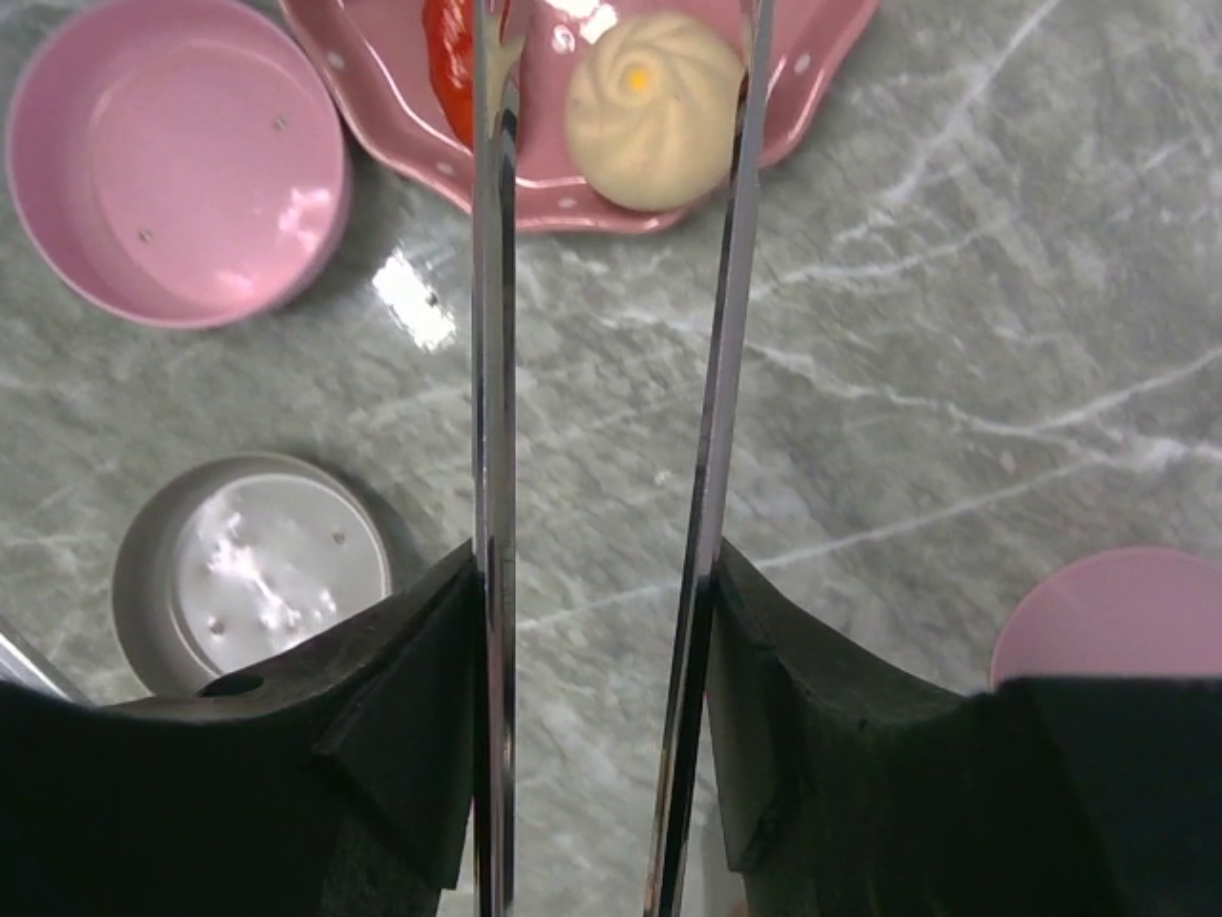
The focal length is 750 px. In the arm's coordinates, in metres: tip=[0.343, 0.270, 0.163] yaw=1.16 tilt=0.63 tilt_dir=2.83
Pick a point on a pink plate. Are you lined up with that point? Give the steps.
Pink plate: at (180, 182)
Where the gripper would land if lowered straight down: (645, 409)
Error right in the picture ≈ -0.169 m
Error up in the picture ≈ 0.086 m
Picture right, in the arm's axes = (cos(yaw), sin(yaw)) = (cos(1.16), sin(1.16)) = (0.399, 0.917)
Picture up, in the arm's axes = (-sin(yaw), cos(yaw)) = (-0.917, 0.399)
Move = error right × picture right + error up × picture up = -0.169 × (0.399, 0.917) + 0.086 × (-0.917, 0.399) = (-0.146, -0.121) m
New position = tip + move = (0.343, 0.270) + (-0.146, -0.121) = (0.197, 0.149) m
Distance to move = √((-0.146)² + (-0.121)²) = 0.190 m
Lined up (within 0.02 m)? 0.190 ≥ 0.02, so no
